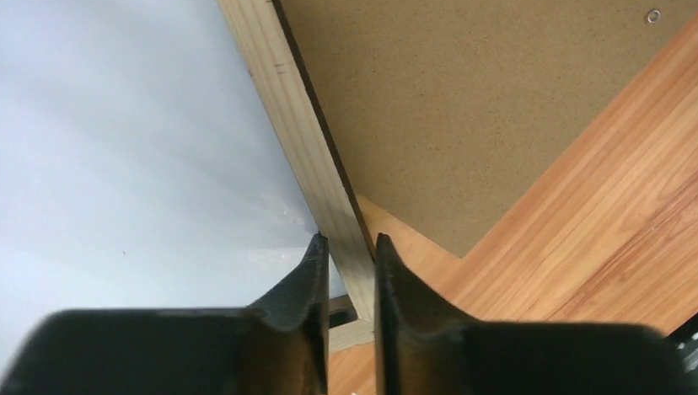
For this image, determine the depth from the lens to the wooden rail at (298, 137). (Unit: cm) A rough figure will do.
About 12 centimeters
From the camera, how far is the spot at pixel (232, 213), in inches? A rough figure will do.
About 6 inches
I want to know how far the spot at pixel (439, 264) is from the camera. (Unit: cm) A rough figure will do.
About 17 centimeters
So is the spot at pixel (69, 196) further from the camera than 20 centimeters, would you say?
No
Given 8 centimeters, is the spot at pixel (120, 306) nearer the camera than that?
No
